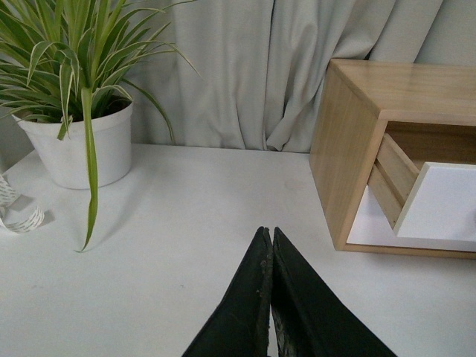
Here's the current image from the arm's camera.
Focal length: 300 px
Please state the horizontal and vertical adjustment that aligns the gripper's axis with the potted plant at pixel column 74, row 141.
26.2cm left; 10.4cm down.

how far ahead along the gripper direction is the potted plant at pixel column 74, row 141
35.0cm.

